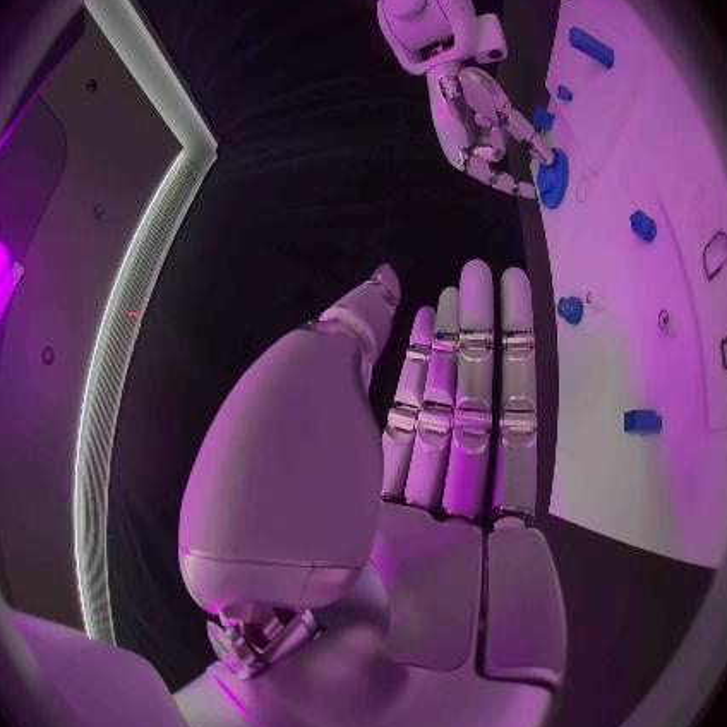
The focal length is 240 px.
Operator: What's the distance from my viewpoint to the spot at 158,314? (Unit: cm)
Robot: 95.3
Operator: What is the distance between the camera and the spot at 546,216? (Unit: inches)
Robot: 9.4
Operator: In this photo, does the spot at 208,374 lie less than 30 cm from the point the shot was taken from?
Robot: no
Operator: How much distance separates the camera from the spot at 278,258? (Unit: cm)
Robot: 84.5
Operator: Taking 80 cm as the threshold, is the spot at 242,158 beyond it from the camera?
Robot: yes
